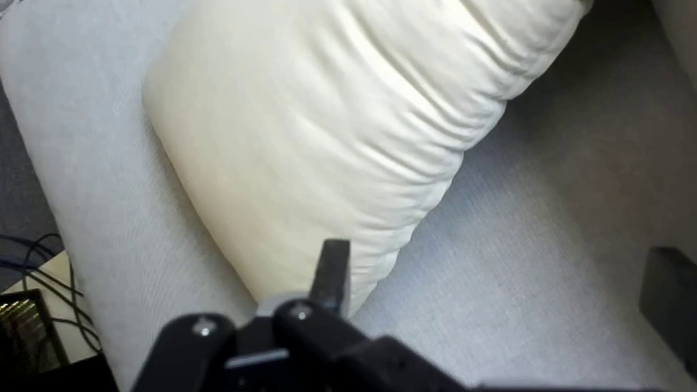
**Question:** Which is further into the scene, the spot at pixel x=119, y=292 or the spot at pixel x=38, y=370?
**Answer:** the spot at pixel x=38, y=370

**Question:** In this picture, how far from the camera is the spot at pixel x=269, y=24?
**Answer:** 13.2 in

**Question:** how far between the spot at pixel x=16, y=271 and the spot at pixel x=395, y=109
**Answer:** 47.9 in

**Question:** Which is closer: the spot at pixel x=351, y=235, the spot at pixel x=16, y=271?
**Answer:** the spot at pixel x=351, y=235

